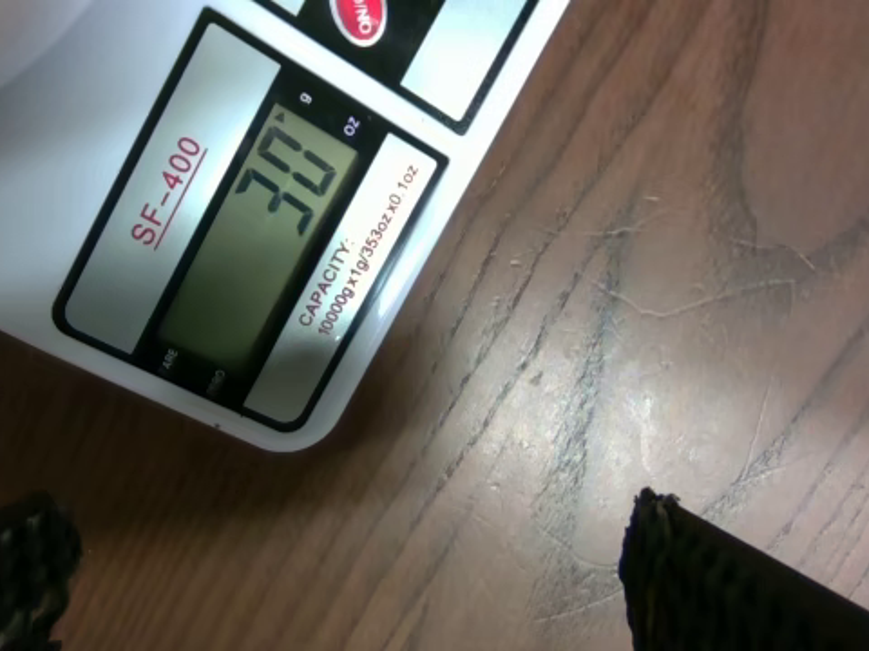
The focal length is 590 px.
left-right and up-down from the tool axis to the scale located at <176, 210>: 3.4 centimetres left, 4.2 centimetres up
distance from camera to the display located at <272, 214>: 12.0 centimetres
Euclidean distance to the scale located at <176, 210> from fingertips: 6.9 centimetres
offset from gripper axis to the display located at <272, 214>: 1.6 centimetres left, 4.0 centimetres up
